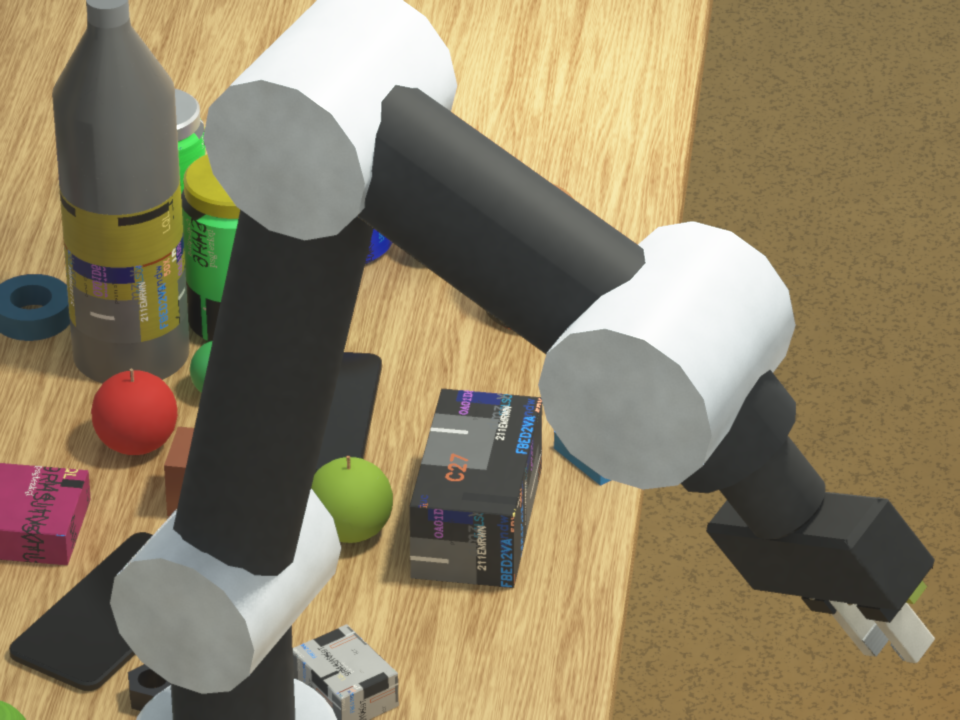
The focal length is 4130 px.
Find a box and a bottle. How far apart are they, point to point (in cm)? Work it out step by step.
Box: pixel (476, 488), depth ≈ 286.7 cm
Bottle: pixel (120, 202), depth ≈ 297.3 cm
Offset across the image ≈ 32.7 cm
Depth offset = 297.3 − 286.7 = 10.6 cm
Distance = √(offset across the image² + depth offset²) = √(32.7² + 10.6²) = 34.4 cm
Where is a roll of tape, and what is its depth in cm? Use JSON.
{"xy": [37, 318], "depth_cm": 311.0}
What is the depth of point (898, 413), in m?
4.266
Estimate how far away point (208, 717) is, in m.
2.654
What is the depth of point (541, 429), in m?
2.965
